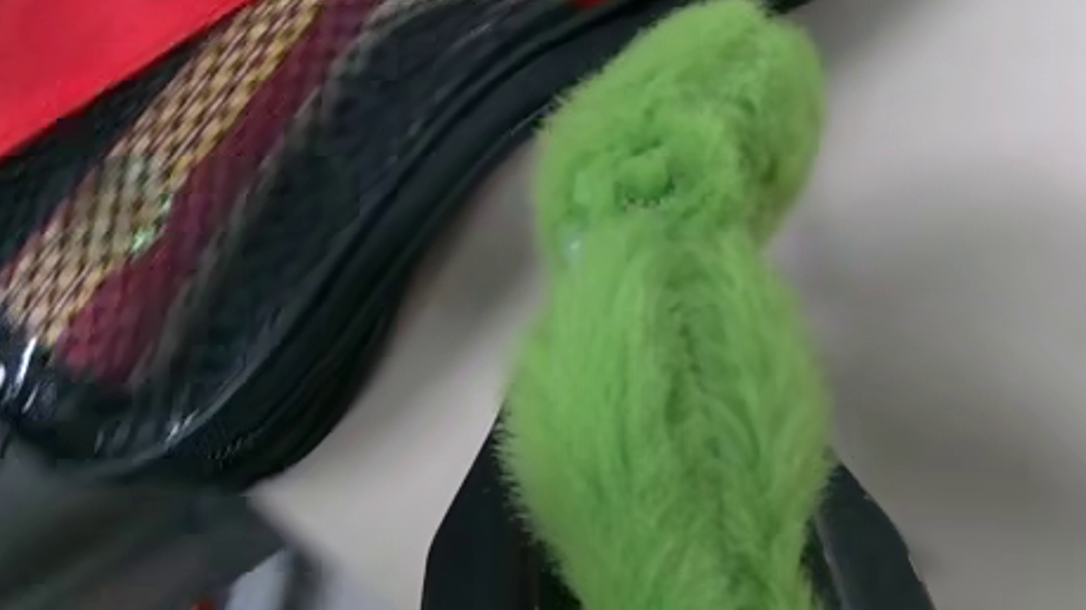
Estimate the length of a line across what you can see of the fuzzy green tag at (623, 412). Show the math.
Actual size ≈ 2.3 cm
Endpoints: (503, 416), (830, 406)
Apparent size = √((830 - 503)² + (416 - 406)²) = 327 px
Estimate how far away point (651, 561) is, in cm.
5.8
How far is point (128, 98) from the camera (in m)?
0.18
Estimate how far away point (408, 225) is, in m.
0.15
